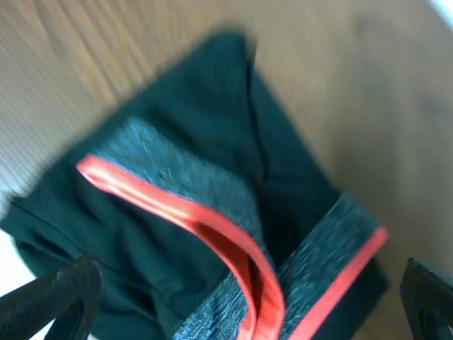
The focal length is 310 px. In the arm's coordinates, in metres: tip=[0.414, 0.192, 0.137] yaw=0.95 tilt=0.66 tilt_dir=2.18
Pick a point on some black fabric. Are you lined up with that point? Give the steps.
Black fabric: pixel (209, 105)
Spot straight below the gripper: (205, 250)
Error right in the picture ≈ 0.001 m
Error up in the picture ≈ 0.112 m
Picture right, in the arm's axes = (cos(yaw), sin(yaw)) = (cos(0.95), sin(0.95)) = (0.582, 0.813)
Picture up, in the arm's axes = (-sin(yaw), cos(yaw)) = (-0.813, 0.582)
Move = error right × picture right + error up × picture up = 0.001 × (0.582, 0.813) + 0.112 × (-0.813, 0.582) = (-0.090, 0.066) m
Goal = tip + move = (0.414, 0.192) + (-0.090, 0.066) = (0.324, 0.258) m
Distance to move = √((-0.090)² + 0.066²) = 0.112 m
Lined up (within 0.02 m)? 0.112 ≥ 0.02, so no
